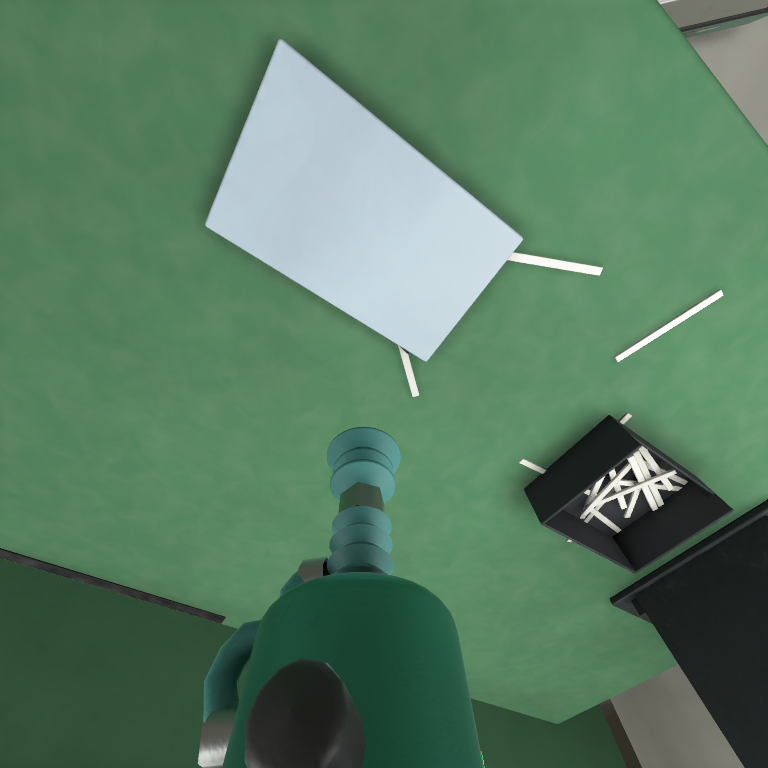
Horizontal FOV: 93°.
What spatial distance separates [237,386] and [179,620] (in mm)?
1077

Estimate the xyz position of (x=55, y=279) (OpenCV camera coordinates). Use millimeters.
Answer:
(-467, -149, 515)

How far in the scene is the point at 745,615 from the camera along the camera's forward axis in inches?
28.58

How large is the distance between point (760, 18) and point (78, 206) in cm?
158.5

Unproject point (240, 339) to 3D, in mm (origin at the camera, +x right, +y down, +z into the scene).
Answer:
(-225, -70, 567)

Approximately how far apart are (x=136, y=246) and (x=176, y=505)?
1.651ft

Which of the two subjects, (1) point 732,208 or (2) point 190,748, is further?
(2) point 190,748

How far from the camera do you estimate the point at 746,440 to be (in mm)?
698

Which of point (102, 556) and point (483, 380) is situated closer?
point (483, 380)

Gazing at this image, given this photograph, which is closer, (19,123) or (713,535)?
(19,123)

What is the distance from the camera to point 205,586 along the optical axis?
0.867 meters

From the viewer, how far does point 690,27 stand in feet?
2.824

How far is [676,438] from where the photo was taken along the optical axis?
691 mm

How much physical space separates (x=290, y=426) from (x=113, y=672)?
3.354 ft

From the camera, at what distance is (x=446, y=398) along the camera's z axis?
63.1 centimetres

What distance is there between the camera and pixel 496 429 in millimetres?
667

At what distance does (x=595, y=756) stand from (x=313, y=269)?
2.597m

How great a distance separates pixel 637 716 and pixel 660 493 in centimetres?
230.7

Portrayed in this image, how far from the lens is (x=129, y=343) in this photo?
565 mm

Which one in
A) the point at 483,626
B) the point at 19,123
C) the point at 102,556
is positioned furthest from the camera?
the point at 483,626

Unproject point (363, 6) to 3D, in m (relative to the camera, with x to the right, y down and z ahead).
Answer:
(-0.022, -0.405, 0.389)

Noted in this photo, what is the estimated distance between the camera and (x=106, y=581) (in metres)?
0.841

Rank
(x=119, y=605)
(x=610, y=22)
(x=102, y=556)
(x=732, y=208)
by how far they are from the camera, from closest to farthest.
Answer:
1. (x=610, y=22)
2. (x=732, y=208)
3. (x=102, y=556)
4. (x=119, y=605)
